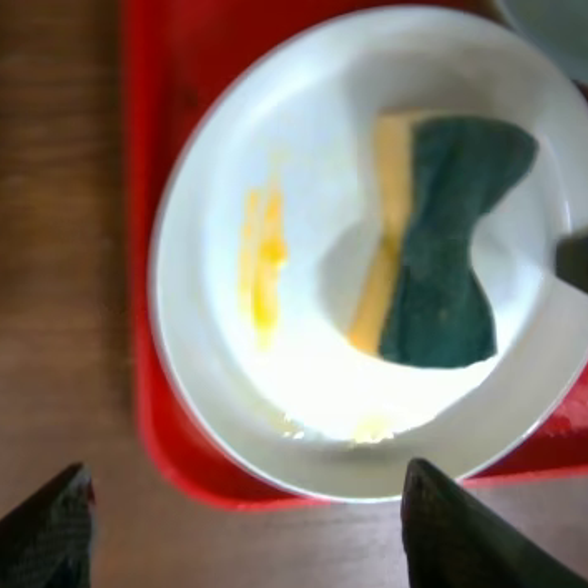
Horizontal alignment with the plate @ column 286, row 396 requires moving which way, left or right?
Right

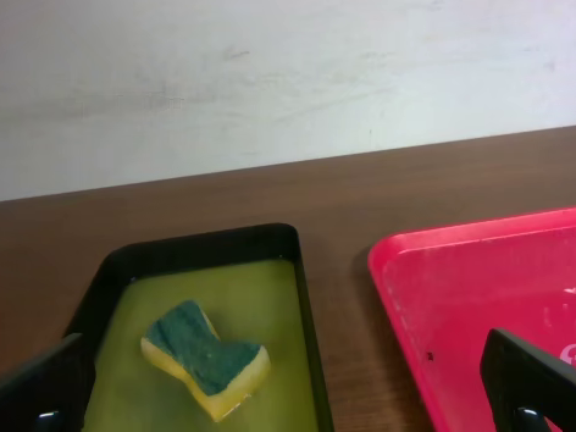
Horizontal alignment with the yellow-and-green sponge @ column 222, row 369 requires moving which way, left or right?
Left

